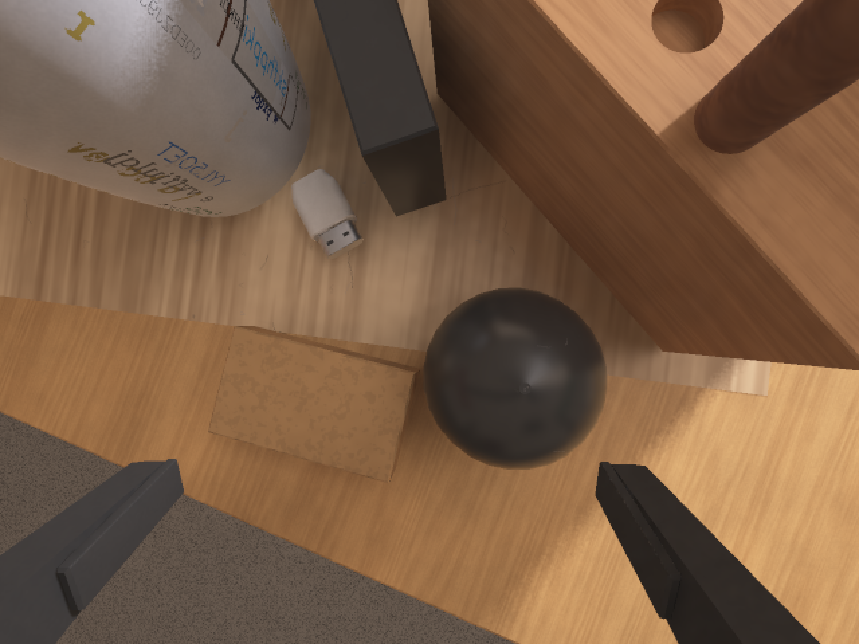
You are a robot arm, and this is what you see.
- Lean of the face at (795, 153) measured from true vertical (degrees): 90
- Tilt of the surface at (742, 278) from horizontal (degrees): 90
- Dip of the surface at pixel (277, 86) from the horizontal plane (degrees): 85
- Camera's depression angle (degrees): 85
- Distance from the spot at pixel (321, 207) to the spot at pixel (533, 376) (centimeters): 10.5
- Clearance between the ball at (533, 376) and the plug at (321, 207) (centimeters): 5.0
